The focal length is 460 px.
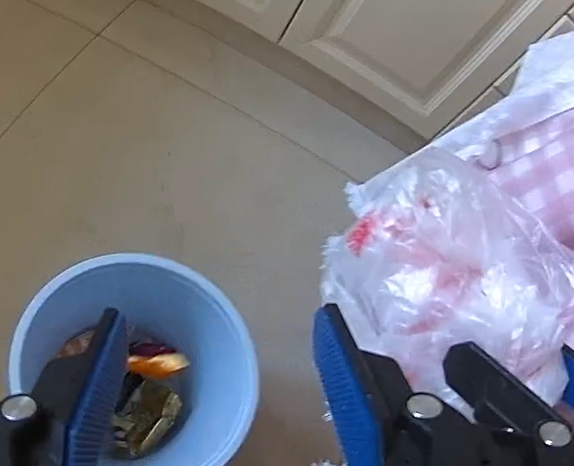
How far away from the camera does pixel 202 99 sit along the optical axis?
894 millimetres

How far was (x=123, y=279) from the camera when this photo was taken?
471 mm

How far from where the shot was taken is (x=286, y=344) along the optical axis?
2.533 ft

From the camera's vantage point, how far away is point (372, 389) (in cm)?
9.0

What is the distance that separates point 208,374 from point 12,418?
495 millimetres

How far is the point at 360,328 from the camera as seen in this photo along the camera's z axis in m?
0.172

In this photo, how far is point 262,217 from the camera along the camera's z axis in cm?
84.8

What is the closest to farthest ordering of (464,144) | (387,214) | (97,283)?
(387,214) → (464,144) → (97,283)

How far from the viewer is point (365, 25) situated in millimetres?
832

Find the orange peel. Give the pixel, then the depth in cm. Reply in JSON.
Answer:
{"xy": [159, 362], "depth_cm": 56.4}

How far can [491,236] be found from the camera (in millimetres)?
155

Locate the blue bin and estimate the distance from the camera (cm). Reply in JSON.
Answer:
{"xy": [140, 301], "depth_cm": 52.1}

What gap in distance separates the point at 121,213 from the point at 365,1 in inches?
23.39

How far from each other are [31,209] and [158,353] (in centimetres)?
32.1

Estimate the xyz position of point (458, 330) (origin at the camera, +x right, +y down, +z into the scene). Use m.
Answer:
(0.059, 0.033, 0.148)

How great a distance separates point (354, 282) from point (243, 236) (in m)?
0.648

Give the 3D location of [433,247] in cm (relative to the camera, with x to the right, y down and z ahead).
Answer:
(5.2, 0.6, 15.8)

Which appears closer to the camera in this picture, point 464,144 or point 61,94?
point 464,144

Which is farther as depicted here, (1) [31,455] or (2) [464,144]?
(2) [464,144]
